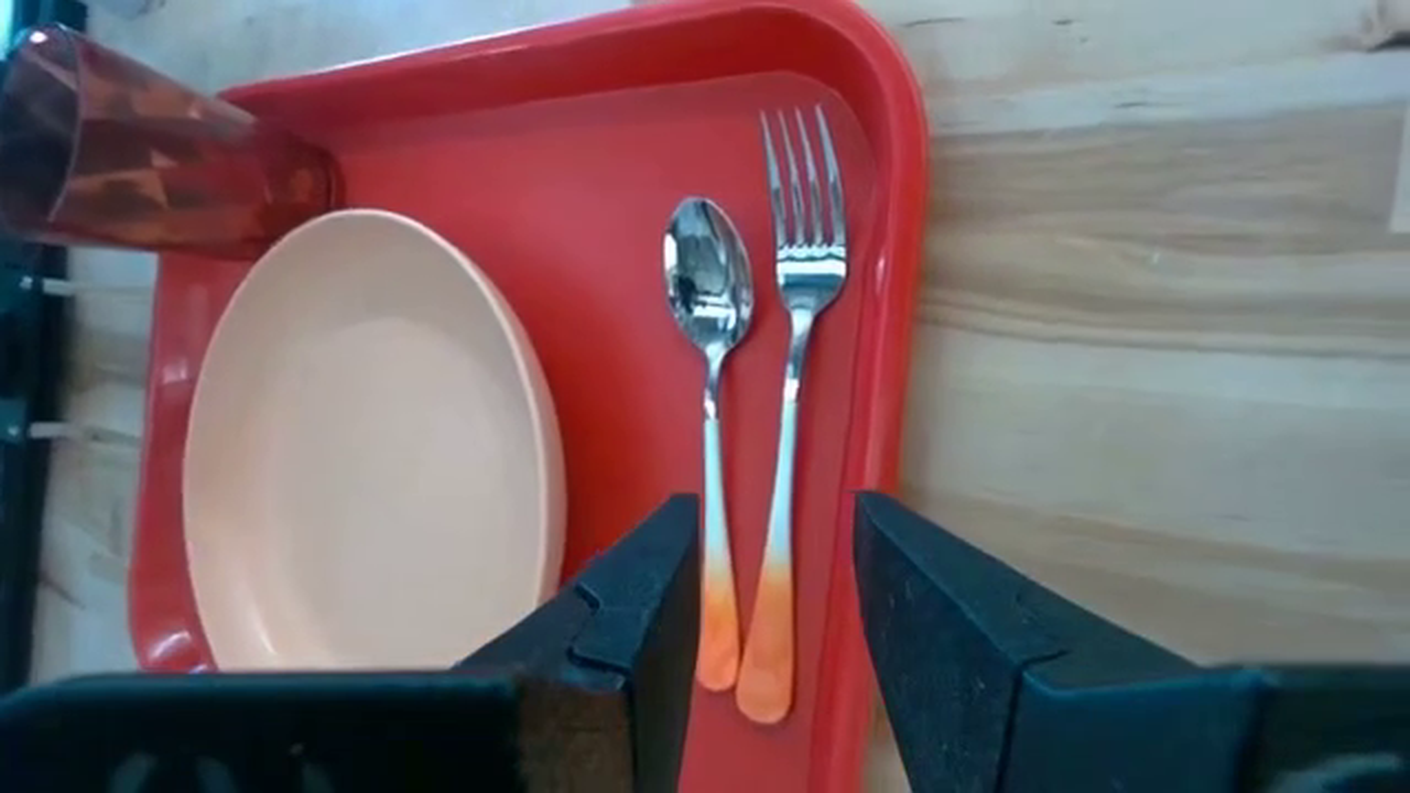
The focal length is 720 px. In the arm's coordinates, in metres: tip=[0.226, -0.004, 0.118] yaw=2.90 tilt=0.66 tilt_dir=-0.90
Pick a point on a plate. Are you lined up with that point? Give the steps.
Plate: at (375, 465)
Spot straight below the gripper: (975, 466)
Error right in the image ≈ -0.274 m
Error up in the image ≈ -0.010 m
Image right, in the arm's axes = (cos(yaw), sin(yaw)) = (cos(2.90), sin(2.90)) = (-0.971, 0.239)
Image up, in the arm's axes = (-sin(yaw), cos(yaw)) = (-0.239, -0.971)
Move = error right * image right + error up * image up = -0.274 * (-0.971, 0.239) + (-0.010) * (-0.239, -0.971) = (0.268, -0.056) m
Goal = tip + move = (0.226, -0.004) + (0.268, -0.056) = (0.494, -0.060) m
Distance to move = sqrt(0.268^2 + (-0.056)^2) = 0.274 m
Lined up (within 0.02 m)? 0.274 >= 0.02, so no
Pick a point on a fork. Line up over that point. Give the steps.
Fork: at (809, 241)
Spot straight below the gripper: (975, 466)
Error right in the image ≈ -0.055 m
Error up in the image ≈ 0.077 m
Image right, in the arm's axes = (cos(yaw), sin(yaw)) = (cos(2.90), sin(2.90)) = (-0.971, 0.239)
Image up, in the arm's axes = (-sin(yaw), cos(yaw)) = (-0.239, -0.971)
Move = error right * image right + error up * image up = -0.055 * (-0.971, 0.239) + 0.077 * (-0.239, -0.971) = (0.035, -0.088) m
Goal = tip + move = (0.226, -0.004) + (0.035, -0.088) = (0.261, -0.092) m
Distance to move = sqrt(0.035^2 + (-0.088)^2) = 0.095 m
Lined up already (within 0.02 m)? 0.095 >= 0.02, so no
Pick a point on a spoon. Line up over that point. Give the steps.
Spoon: at (708, 261)
Spot straight below the gripper: (975, 466)
Error right in the image ≈ -0.092 m
Error up in the image ≈ 0.072 m
Image right, in the arm's axes = (cos(yaw), sin(yaw)) = (cos(2.90), sin(2.90)) = (-0.971, 0.239)
Image up, in the arm's axes = (-sin(yaw), cos(yaw)) = (-0.239, -0.971)
Move = error right * image right + error up * image up = -0.092 * (-0.971, 0.239) + 0.072 * (-0.239, -0.971) = (0.072, -0.092) m
Goal = tip + move = (0.226, -0.004) + (0.072, -0.092) = (0.298, -0.096) m
Distance to move = sqrt(0.072^2 + (-0.092)^2) = 0.117 m
Lined up already (within 0.02 m)? 0.117 >= 0.02, so no
